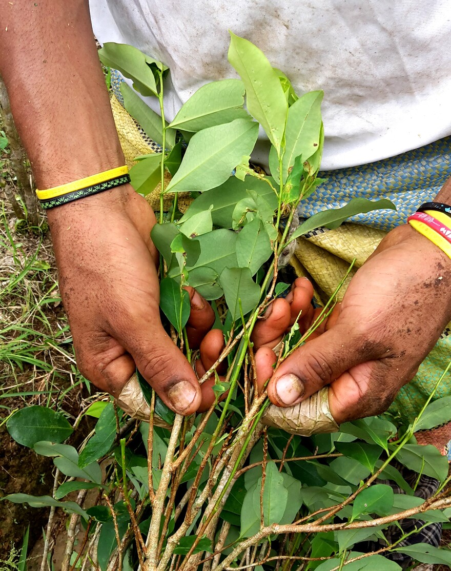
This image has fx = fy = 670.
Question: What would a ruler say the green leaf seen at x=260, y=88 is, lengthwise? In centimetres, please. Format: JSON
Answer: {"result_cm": 8.2}

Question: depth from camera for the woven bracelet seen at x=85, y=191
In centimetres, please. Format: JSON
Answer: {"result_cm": 44.8}

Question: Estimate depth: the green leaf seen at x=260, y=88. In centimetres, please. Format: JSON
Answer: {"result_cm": 42.4}

